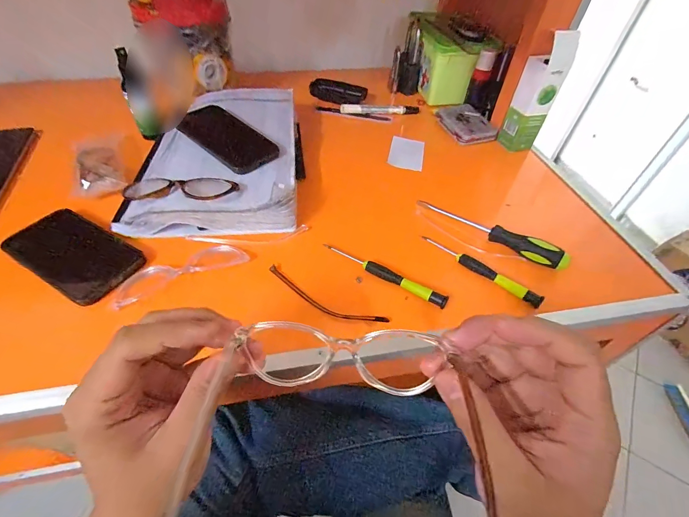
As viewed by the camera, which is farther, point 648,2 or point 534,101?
point 648,2

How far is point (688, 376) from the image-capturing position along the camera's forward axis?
1222 mm

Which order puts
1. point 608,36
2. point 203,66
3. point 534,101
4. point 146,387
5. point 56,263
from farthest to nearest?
point 608,36
point 203,66
point 534,101
point 56,263
point 146,387

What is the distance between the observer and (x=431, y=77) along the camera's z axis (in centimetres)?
60.1

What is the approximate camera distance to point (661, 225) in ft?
4.740

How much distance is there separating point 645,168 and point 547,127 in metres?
0.568

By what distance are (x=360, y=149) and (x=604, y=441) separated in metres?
0.464

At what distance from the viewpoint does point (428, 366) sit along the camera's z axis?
20.7cm

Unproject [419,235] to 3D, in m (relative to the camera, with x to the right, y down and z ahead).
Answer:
(0.090, -0.028, 0.400)

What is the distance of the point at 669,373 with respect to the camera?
50.39 inches

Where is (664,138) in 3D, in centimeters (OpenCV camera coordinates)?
(124.1, -46.8, 128.7)

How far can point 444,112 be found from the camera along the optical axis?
1.950 ft

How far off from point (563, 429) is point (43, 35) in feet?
4.656

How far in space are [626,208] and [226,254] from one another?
1824 millimetres

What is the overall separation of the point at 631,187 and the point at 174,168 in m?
1.798

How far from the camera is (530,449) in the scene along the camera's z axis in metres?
0.187

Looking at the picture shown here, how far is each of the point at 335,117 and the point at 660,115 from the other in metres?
1.468

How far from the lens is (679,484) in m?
1.056

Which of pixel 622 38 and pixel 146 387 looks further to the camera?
pixel 622 38

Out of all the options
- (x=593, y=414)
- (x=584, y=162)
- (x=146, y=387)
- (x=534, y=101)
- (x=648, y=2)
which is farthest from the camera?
(x=584, y=162)

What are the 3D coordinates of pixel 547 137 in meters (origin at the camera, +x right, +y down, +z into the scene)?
(1.120, -0.672, 1.834)

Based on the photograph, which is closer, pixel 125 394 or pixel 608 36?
pixel 125 394

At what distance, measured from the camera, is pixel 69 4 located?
90.7cm
